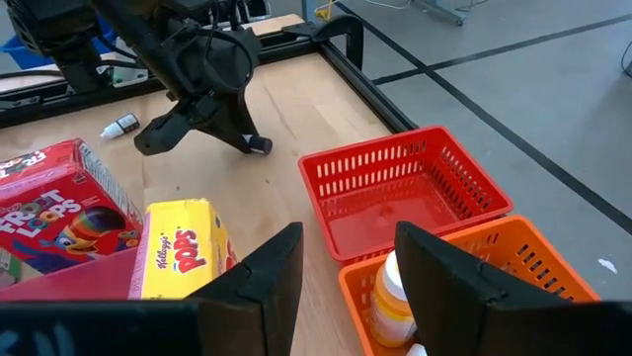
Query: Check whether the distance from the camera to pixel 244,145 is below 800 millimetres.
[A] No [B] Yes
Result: B
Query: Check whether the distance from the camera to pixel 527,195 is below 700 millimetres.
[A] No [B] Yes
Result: A
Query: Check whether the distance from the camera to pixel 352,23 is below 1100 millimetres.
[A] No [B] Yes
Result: B
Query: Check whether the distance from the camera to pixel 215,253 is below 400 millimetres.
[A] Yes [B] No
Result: A
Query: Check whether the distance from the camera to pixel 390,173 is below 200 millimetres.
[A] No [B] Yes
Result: A
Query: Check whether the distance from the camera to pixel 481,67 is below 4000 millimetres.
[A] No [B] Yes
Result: B
